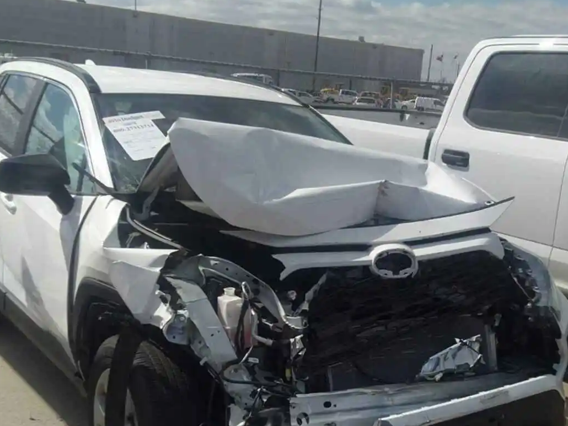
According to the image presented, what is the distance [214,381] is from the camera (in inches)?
117

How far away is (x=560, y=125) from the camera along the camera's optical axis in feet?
17.2

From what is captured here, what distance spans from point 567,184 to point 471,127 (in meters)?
1.01

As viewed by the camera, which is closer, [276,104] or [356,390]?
[356,390]

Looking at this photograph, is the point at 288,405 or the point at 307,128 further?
the point at 307,128

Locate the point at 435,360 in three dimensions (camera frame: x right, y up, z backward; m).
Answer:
(0.62, -0.60, -3.20)

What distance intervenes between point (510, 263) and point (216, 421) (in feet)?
4.79

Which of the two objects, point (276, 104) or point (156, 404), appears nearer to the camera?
point (156, 404)

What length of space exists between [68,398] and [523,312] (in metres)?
2.77

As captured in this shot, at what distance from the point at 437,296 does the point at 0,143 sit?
3161 mm

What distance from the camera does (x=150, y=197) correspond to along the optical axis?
3.49m

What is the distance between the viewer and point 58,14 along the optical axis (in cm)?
4598

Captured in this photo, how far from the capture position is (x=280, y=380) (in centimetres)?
283

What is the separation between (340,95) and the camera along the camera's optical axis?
79.6ft

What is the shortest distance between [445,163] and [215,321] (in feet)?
11.4

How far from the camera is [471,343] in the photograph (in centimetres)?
333

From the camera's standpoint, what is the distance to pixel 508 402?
2928 millimetres

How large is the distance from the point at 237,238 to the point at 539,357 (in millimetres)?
1421

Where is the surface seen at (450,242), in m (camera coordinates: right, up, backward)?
(0.68, -0.12, -3.21)

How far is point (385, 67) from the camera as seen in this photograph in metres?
45.7

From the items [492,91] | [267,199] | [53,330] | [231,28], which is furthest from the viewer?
[231,28]

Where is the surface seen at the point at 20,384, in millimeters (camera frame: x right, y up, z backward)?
(-1618, -1061, -4922)

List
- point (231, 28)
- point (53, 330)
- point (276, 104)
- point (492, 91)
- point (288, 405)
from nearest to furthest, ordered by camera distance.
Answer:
point (288, 405)
point (53, 330)
point (276, 104)
point (492, 91)
point (231, 28)
